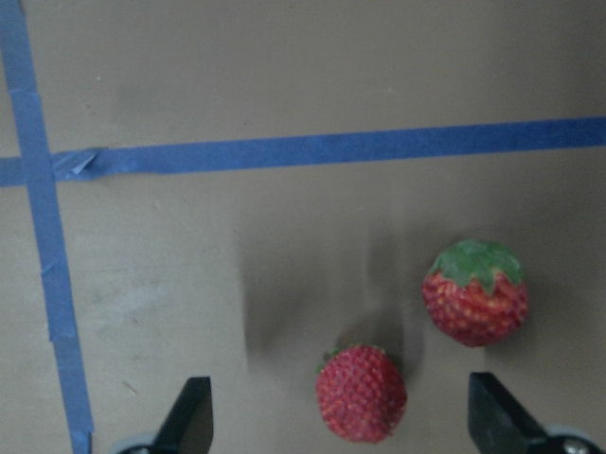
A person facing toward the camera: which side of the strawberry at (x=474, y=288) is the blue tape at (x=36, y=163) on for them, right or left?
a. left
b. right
b
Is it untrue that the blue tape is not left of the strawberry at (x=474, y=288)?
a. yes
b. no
a
